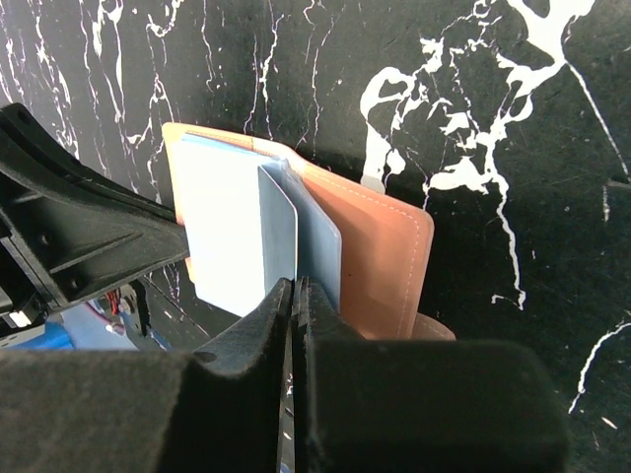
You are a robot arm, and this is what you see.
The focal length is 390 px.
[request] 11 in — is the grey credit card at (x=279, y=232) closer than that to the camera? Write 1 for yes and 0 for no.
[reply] 1
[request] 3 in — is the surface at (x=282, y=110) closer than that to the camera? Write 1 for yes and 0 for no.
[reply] 0
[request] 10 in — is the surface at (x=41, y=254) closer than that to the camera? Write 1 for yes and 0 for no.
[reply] 1
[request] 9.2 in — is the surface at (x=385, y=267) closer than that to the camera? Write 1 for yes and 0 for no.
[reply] 1
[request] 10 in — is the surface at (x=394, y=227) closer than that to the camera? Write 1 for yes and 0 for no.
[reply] 1
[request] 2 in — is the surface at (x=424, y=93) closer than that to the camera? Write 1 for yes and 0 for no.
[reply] 0
